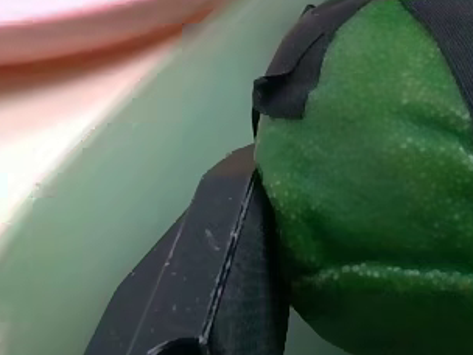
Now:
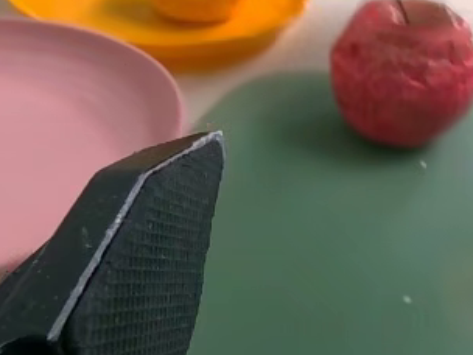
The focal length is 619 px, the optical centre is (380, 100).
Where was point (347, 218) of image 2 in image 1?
out of view
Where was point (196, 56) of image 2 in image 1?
out of view
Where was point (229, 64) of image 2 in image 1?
out of view
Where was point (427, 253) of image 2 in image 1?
out of view
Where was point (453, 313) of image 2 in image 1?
out of view
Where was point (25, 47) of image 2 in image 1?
out of view
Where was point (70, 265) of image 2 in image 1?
on the gripper
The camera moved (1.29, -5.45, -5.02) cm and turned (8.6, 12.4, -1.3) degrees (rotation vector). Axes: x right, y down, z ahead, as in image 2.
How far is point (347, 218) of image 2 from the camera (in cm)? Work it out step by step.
Same point in image 1: out of view, so can't triangulate
Depth ≈ 26.7 cm
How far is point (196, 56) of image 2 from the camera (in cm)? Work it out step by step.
Same point in image 1: out of view, so can't triangulate
Depth ≈ 36.0 cm
